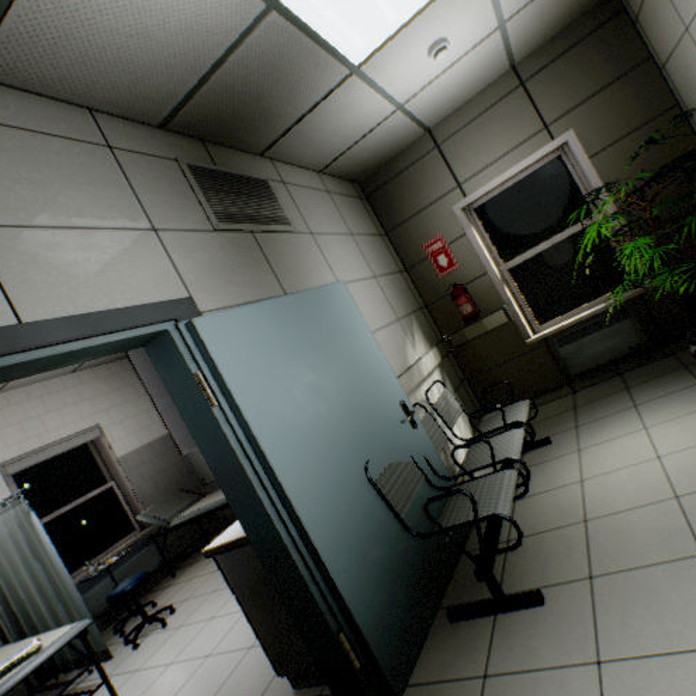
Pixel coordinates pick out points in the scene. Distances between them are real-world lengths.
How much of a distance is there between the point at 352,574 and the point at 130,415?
6.21 meters

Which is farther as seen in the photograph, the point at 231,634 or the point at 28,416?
the point at 28,416

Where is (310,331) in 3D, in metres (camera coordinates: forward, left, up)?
(2.76, 0.23, 0.10)

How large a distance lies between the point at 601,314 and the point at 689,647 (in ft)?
11.7

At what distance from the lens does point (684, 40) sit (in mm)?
3249

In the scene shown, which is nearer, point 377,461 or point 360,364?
point 377,461

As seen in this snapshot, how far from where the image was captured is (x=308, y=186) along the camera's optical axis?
4167 mm

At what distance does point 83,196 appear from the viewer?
82.0 inches

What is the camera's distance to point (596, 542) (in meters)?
2.43

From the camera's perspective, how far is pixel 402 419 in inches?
123

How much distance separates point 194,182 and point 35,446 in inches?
203

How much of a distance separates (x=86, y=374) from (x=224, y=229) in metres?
5.48

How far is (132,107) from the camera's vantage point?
2.46m

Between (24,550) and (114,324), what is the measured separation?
12.4ft

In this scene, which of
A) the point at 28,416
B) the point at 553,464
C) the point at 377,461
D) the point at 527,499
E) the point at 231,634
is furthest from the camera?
the point at 28,416

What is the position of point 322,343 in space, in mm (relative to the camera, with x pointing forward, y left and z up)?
(2808, 153, 27)

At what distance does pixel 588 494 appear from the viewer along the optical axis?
9.51 ft

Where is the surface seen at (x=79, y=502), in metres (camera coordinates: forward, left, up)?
(6.33, 3.66, -2.11)

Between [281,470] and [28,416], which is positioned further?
[28,416]

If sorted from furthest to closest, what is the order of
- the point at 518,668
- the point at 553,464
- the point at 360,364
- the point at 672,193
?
the point at 672,193 > the point at 553,464 > the point at 360,364 > the point at 518,668

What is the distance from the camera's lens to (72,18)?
1.85 meters

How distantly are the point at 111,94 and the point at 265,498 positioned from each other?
2.16 metres

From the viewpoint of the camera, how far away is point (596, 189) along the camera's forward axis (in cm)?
405
